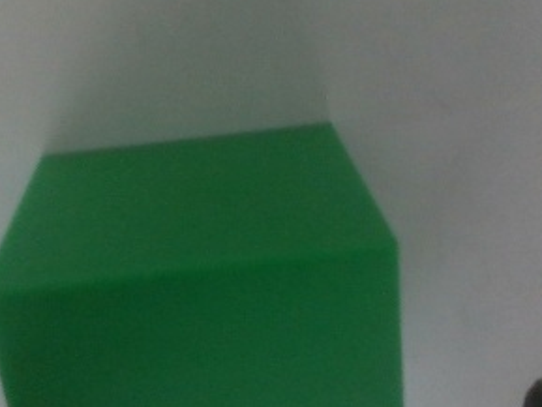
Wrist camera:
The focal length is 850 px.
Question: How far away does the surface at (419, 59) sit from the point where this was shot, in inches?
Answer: around 5.6 in

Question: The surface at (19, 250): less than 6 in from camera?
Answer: yes

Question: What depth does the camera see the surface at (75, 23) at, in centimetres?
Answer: around 13.3 cm

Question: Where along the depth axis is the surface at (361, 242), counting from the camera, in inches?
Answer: around 4.1 in

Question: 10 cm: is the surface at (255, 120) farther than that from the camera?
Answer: yes

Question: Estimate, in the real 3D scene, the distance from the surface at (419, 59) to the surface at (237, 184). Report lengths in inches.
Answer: around 1.6 in

